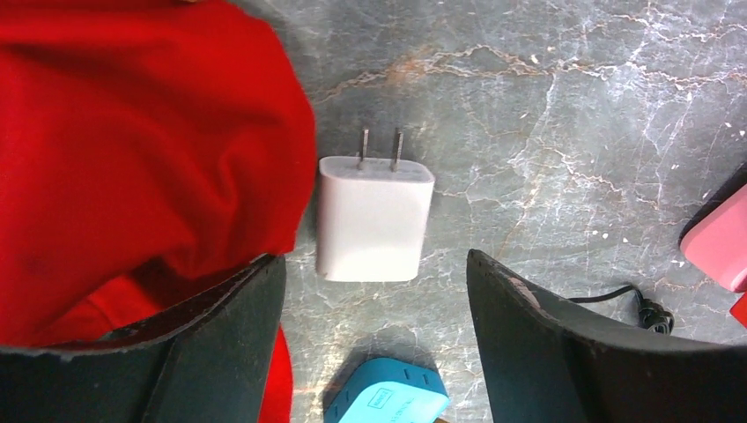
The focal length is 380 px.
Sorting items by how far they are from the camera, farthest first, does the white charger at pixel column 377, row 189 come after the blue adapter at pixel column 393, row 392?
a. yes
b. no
a
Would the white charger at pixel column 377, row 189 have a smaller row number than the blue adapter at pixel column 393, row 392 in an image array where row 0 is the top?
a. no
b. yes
b
